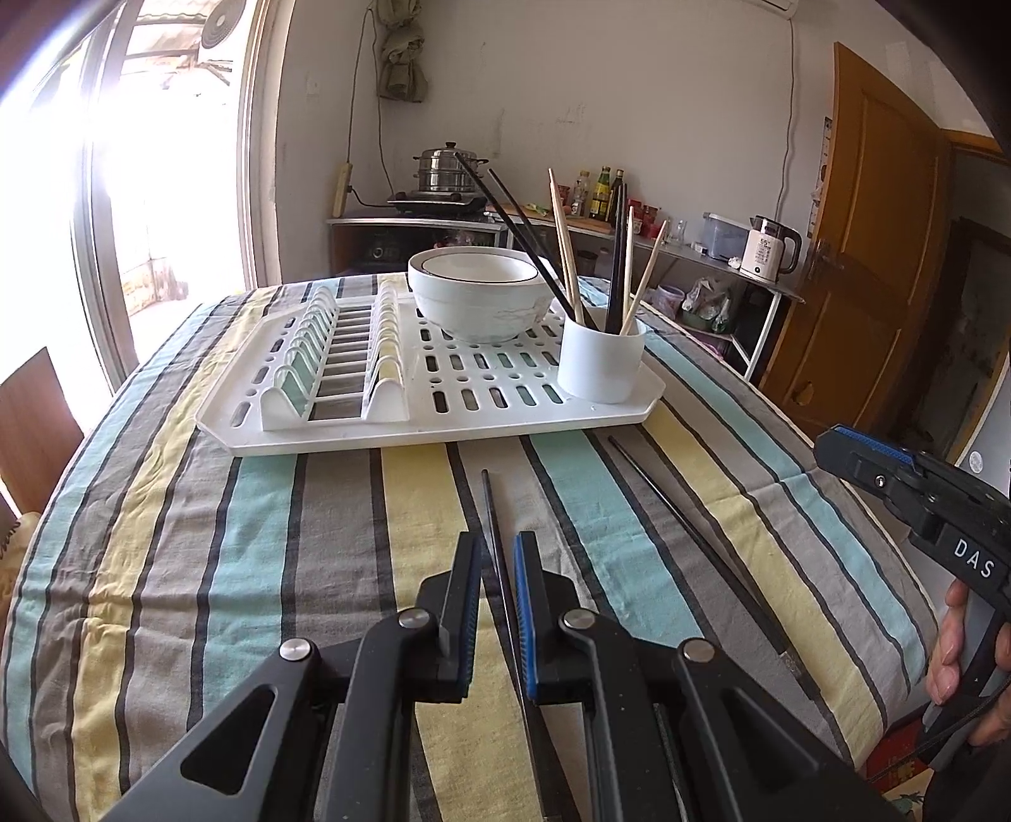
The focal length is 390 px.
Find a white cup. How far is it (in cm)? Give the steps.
Location: (598, 367)
Opposite edges: (560, 354), (639, 364)
Apparent size = sqrt((639 - 560)**2 + (364 - 354)**2) = 80 px
Real size ~ 6.4 cm
Depth = focal length * real size / apparent size = 390 * 6.4 / 80 = 31.2 cm
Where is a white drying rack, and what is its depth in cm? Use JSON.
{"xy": [352, 372], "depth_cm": 31.9}
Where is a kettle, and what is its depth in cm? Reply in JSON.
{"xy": [763, 252], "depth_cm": 100.0}
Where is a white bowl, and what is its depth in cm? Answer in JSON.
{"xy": [482, 295], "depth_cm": 31.5}
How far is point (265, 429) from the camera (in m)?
0.238
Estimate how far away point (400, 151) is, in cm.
141.6
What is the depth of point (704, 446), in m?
0.297
